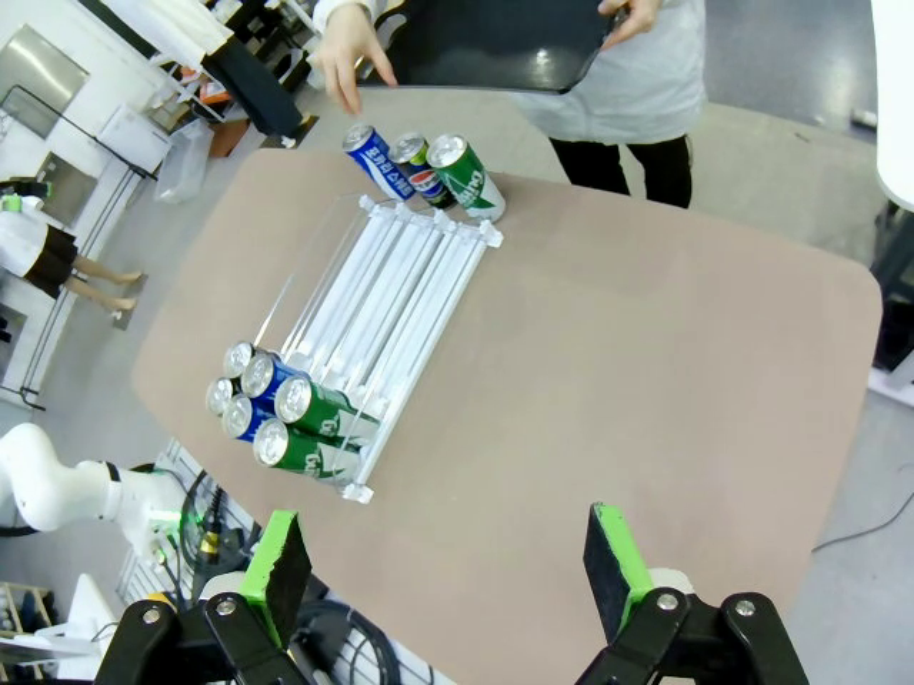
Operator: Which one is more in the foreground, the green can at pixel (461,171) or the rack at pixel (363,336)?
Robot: The green can.
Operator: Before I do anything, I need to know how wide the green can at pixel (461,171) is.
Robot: Roughly 0.048 m.
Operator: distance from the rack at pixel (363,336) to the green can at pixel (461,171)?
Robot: Roughly 0.257 m.
